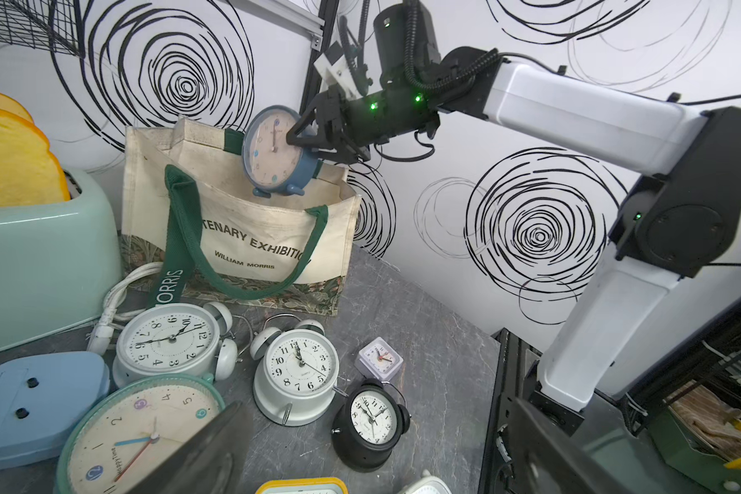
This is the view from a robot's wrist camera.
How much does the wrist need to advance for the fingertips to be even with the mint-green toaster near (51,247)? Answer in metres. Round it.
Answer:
0.20m
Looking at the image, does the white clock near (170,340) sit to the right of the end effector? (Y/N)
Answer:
N
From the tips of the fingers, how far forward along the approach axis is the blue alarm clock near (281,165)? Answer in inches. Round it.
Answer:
15in
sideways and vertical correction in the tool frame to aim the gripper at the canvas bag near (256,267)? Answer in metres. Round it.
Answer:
Left 0.18m; down 0.11m
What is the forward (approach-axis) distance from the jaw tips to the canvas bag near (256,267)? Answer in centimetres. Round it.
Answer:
29cm
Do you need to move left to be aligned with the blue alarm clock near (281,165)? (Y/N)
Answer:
Y
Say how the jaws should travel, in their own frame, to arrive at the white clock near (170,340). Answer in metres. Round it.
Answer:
Left 0.26m; down 0.16m; forward 0.20m
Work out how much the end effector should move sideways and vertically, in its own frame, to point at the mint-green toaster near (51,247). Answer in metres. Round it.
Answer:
Left 0.35m; down 0.04m
